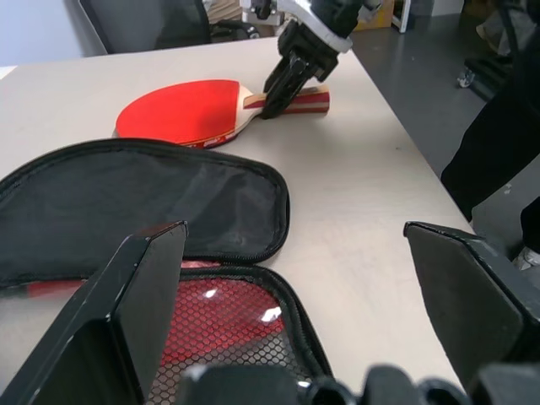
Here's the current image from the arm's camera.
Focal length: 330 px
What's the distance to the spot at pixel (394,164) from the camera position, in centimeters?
approx. 31.4 cm

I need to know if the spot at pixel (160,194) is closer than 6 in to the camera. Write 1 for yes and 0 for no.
0

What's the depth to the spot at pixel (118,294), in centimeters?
approx. 6.2 cm

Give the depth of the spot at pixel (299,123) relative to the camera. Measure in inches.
approx. 15.1 in

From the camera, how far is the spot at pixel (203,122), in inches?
approx. 15.6 in

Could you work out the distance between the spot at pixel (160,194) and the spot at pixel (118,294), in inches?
approx. 10.1 in

